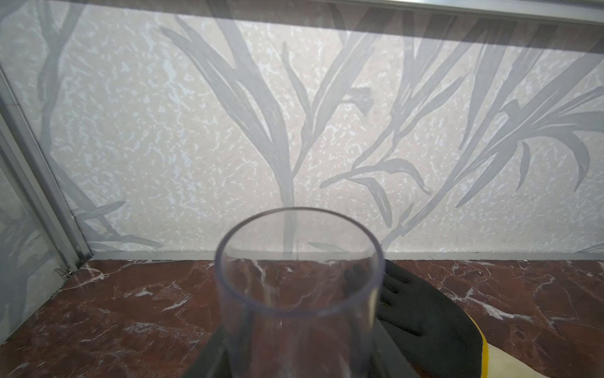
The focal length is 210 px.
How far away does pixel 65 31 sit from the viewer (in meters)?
0.265

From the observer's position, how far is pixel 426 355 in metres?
0.240

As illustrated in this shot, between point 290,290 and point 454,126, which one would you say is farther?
point 454,126

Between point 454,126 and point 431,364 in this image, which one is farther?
point 454,126

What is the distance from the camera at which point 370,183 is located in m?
0.390

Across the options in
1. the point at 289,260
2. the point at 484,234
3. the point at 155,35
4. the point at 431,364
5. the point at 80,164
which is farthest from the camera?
the point at 484,234

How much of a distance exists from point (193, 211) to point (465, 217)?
0.537 metres

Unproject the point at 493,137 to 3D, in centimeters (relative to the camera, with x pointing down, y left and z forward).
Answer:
(-8.2, -33.5, 36.7)

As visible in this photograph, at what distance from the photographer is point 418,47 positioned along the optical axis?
300mm

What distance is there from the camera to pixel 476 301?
1.127 feet

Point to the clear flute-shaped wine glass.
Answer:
(299, 314)

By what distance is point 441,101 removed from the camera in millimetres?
335

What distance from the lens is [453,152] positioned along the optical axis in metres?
0.374

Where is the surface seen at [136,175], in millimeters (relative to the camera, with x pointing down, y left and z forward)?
(-20, 274, 353)

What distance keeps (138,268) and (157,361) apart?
0.546ft

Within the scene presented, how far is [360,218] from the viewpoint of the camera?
420 millimetres

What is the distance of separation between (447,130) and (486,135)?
0.073 m

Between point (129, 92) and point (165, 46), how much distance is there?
8.3cm
